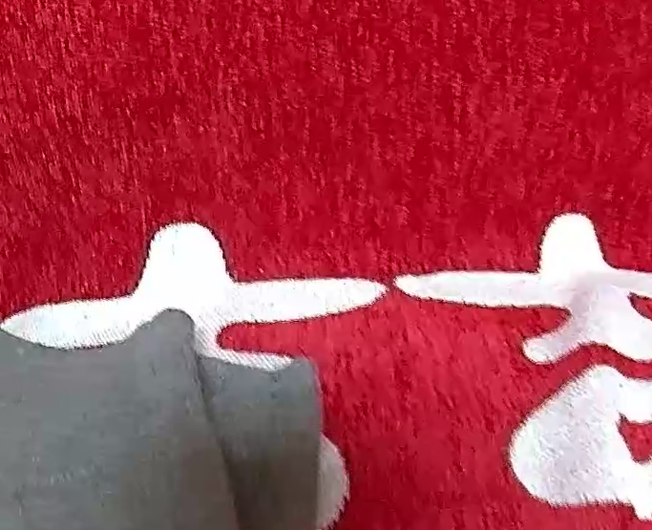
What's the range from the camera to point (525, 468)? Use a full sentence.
The picture puts point (525, 468) at a depth of 7.5 in.
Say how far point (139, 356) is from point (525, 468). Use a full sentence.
distance from point (139, 356) to point (525, 468) is roughly 6.1 in
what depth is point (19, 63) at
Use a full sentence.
Point (19, 63) sits 9.3 in from the camera.
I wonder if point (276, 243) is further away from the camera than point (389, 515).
yep
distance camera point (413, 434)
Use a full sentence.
The depth at point (413, 434) is 8.1 in.
